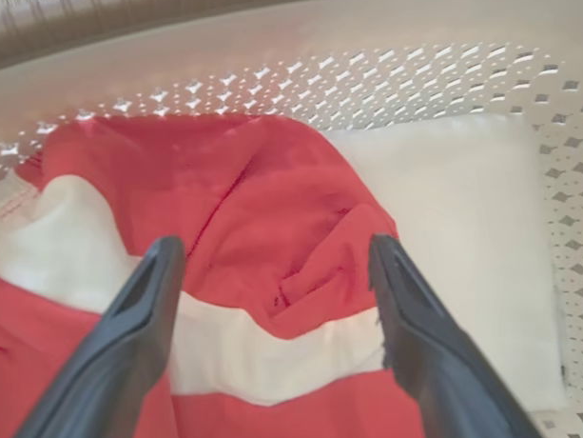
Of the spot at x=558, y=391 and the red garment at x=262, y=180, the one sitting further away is the spot at x=558, y=391.
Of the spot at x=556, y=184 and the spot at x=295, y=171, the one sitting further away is the spot at x=556, y=184.
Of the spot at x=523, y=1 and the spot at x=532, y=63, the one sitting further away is the spot at x=532, y=63.
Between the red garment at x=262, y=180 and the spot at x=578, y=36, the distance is 0.126 metres.
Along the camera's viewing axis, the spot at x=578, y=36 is 0.159 metres out.
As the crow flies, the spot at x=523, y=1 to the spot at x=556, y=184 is 0.112 metres.
